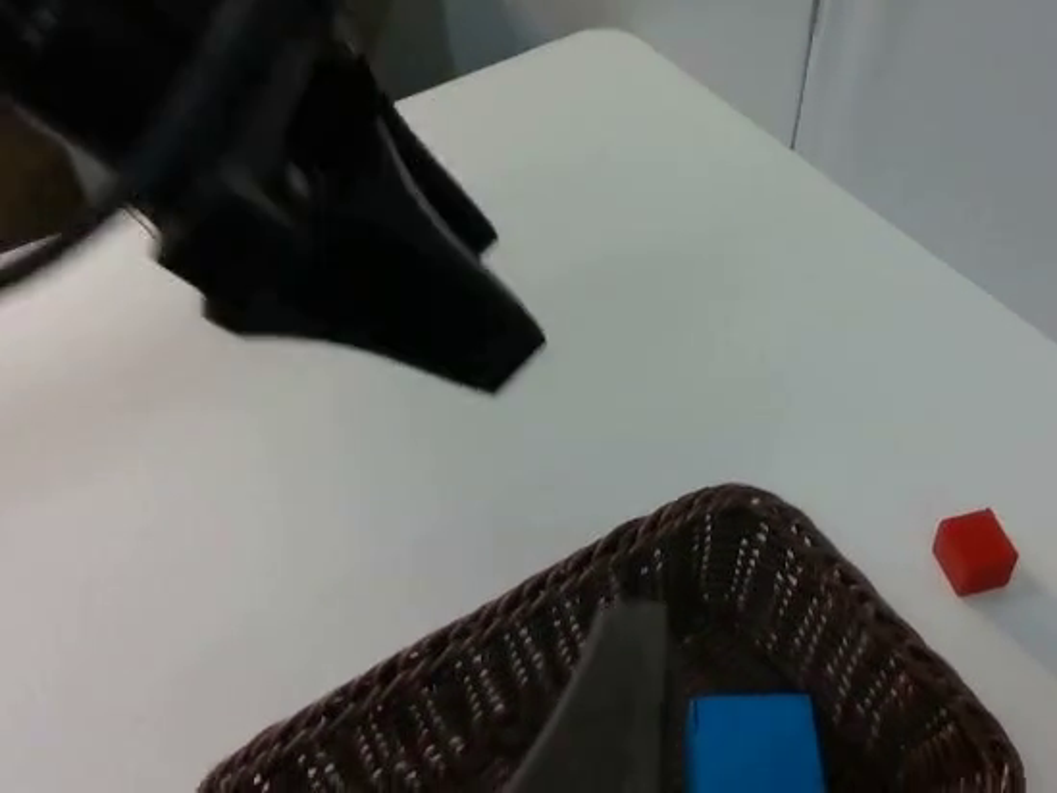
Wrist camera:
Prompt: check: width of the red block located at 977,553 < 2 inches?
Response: Yes

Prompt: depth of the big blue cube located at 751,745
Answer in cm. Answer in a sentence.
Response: The depth of the big blue cube located at 751,745 is 46.7 centimetres.

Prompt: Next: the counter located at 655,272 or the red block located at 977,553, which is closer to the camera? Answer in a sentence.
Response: From the camera's viewpoint, the closer of the counter located at 655,272 and the red block located at 977,553 is the red block.

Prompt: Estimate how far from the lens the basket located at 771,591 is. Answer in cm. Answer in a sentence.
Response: Relative to the camera, the basket located at 771,591 sits at a depth of 55.2 centimetres.

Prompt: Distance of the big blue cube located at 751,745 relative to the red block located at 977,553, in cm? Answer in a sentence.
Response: The distance from the red block located at 977,553 to the big blue cube located at 751,745 is 17.5 centimetres.

